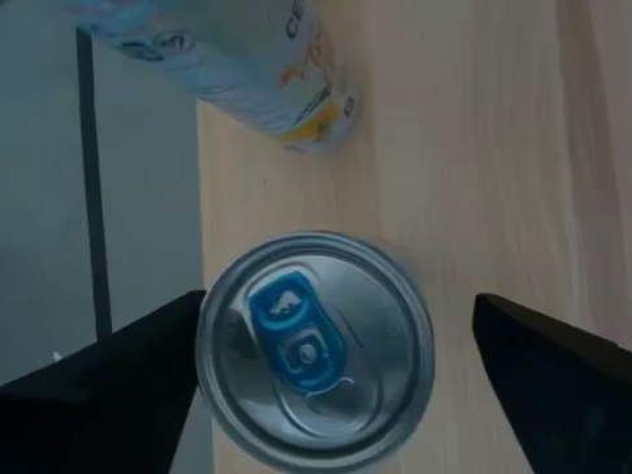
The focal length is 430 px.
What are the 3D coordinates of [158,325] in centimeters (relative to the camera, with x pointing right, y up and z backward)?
(-3.0, -1.7, -8.0)

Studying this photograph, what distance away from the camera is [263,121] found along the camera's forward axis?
17.3 cm

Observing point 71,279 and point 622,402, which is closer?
point 622,402

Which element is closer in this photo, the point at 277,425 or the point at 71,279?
the point at 277,425

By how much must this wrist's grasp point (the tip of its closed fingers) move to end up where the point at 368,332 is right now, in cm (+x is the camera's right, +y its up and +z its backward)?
(0.1, 0.0, 1.8)

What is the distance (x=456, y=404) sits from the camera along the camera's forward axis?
204mm

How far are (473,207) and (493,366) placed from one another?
0.12 m

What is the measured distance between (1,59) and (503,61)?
7.046 ft

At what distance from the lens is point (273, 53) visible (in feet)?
0.44

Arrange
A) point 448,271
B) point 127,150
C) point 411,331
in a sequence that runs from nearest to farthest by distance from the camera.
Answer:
point 411,331 → point 448,271 → point 127,150

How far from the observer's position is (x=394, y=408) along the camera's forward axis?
0.294 ft

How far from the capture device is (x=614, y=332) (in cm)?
30.9

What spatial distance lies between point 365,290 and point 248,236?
6.27 inches

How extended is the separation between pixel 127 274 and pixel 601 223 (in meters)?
1.46

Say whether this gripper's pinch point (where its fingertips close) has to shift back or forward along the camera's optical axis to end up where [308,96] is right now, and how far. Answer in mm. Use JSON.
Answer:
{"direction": "forward", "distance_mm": 60}

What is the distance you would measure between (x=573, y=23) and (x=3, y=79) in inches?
81.92

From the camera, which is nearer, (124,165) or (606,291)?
(606,291)

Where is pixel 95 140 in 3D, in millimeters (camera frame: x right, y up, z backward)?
(-806, 354, -1551)

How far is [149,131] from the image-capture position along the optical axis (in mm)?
1473

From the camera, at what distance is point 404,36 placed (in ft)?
0.72

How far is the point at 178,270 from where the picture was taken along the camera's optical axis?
55.63 inches

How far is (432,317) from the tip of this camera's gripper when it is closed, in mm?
112

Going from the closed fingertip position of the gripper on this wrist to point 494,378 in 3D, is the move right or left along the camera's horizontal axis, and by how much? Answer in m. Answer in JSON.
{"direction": "right", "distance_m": 0.031}

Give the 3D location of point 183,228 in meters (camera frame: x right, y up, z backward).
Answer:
(-0.438, 0.028, -1.411)

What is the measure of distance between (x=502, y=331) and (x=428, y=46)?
6.69 inches

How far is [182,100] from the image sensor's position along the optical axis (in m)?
1.43

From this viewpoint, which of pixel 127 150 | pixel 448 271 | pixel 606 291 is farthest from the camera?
pixel 127 150
